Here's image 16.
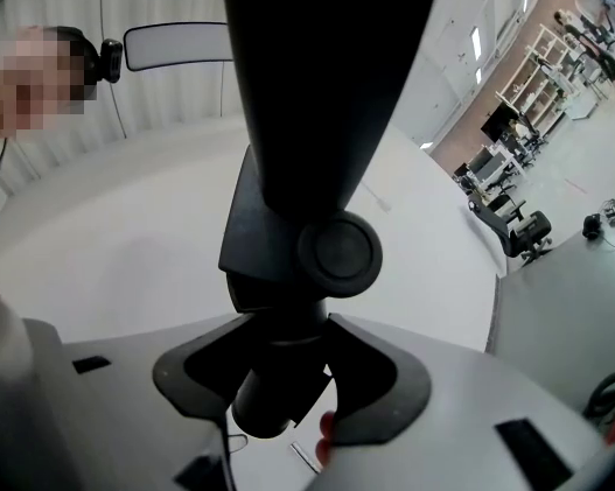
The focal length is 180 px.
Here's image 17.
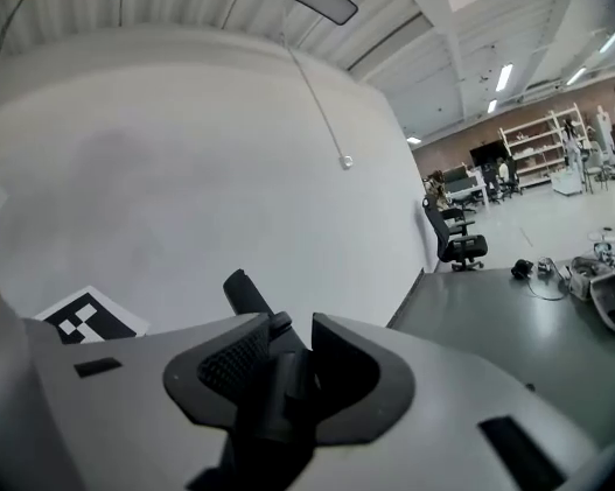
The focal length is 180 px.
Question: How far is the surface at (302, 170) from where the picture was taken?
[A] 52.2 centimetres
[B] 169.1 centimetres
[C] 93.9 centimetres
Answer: [C] 93.9 centimetres

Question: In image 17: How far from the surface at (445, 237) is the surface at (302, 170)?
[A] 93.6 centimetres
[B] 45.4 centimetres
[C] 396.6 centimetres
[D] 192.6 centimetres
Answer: [D] 192.6 centimetres

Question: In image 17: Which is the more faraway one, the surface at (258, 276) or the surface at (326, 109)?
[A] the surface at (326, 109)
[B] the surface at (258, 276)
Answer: [A] the surface at (326, 109)

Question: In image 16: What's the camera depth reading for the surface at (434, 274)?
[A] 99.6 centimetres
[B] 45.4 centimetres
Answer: [A] 99.6 centimetres

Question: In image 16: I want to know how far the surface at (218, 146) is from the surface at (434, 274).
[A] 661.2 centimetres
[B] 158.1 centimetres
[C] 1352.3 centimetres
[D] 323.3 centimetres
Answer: [B] 158.1 centimetres

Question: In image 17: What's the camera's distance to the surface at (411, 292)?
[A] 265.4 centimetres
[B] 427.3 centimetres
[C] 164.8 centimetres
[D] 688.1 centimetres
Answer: [C] 164.8 centimetres

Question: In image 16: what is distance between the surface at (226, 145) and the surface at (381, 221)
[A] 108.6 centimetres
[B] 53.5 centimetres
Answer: [A] 108.6 centimetres

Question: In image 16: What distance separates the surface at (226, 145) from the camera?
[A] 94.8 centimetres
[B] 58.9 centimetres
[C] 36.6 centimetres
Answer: [A] 94.8 centimetres

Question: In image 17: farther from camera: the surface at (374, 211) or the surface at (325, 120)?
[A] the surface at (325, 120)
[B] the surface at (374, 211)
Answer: [B] the surface at (374, 211)

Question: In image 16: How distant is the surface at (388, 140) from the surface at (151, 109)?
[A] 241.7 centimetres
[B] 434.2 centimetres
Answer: [A] 241.7 centimetres

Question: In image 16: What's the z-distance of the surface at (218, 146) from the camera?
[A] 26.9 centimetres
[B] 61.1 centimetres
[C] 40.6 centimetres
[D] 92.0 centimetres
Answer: [D] 92.0 centimetres

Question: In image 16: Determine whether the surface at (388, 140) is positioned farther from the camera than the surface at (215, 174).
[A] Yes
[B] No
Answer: [A] Yes

